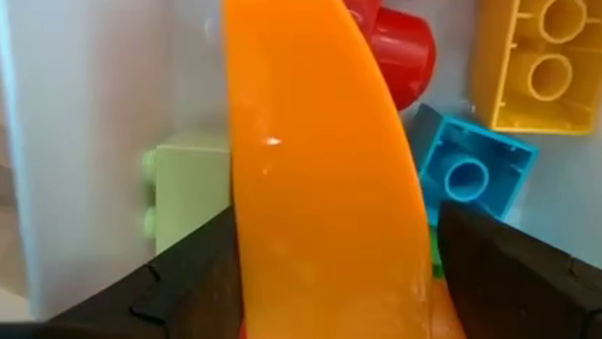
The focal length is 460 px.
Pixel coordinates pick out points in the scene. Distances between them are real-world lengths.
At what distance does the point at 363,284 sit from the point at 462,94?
0.272 ft

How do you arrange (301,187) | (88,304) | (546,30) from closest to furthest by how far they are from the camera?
(88,304)
(301,187)
(546,30)

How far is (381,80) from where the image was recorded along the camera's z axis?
83 millimetres

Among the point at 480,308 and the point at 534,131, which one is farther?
the point at 534,131

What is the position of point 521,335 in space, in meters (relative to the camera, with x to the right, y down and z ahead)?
(0.038, 0.028, 0.079)

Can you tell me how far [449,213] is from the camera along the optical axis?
106 mm

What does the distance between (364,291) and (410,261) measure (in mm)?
10

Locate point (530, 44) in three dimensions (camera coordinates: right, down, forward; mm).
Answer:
(64, -35, 124)

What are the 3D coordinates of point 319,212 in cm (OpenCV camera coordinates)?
(0.3, 0.8, 8.6)

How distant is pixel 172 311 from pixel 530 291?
56mm

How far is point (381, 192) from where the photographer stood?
0.279 feet

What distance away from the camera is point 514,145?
130 millimetres

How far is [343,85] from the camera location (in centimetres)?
8.2

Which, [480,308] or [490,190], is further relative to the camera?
[490,190]

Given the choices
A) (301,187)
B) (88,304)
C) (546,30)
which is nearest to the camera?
(88,304)

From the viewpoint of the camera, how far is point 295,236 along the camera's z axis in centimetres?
8.7

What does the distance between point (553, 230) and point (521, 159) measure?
33 millimetres

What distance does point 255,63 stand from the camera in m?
0.081

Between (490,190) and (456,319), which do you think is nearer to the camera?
(456,319)

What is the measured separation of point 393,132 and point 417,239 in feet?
0.067

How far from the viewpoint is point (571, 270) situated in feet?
0.241

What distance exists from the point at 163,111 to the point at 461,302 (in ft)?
0.342

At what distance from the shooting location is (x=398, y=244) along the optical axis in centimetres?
8.7
